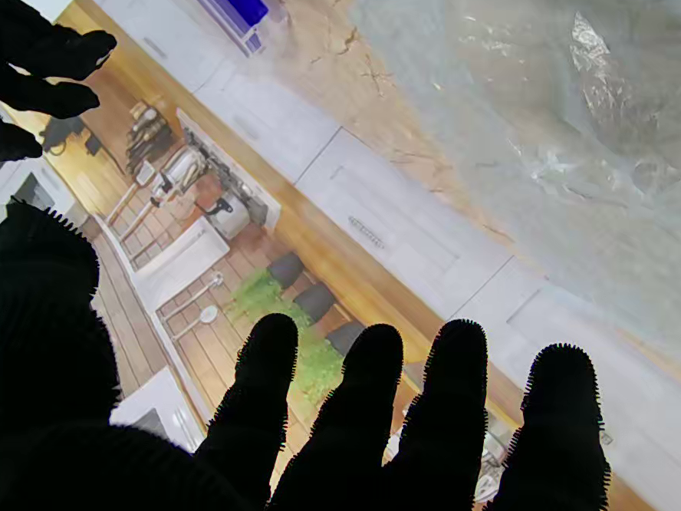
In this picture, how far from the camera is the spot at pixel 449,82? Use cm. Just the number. 35.0
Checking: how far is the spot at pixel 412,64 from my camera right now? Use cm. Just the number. 37.2
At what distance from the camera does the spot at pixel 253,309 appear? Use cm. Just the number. 63.5
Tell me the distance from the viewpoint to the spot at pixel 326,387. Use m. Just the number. 0.533
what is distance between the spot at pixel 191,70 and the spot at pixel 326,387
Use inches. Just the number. 28.9
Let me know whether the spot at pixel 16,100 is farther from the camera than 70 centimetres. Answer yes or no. no
